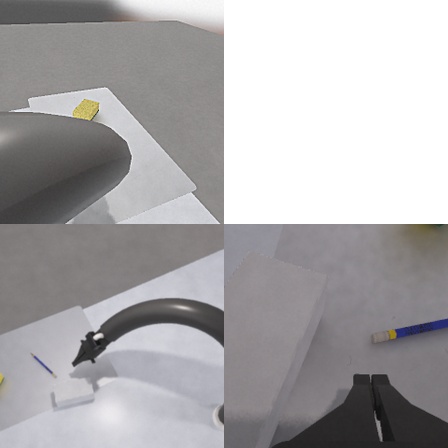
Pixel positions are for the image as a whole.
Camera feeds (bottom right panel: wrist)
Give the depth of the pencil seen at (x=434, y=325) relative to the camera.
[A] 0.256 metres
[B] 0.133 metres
[A]
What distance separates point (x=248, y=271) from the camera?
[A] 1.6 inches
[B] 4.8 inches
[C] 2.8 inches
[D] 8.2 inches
[D]
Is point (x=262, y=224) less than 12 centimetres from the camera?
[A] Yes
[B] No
[B]
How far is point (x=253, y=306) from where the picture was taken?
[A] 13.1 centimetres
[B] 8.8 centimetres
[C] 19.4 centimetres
[C]
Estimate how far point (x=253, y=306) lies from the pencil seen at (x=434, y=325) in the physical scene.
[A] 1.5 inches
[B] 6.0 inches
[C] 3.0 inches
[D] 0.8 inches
[B]
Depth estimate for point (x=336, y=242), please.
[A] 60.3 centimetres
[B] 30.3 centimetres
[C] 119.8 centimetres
[B]
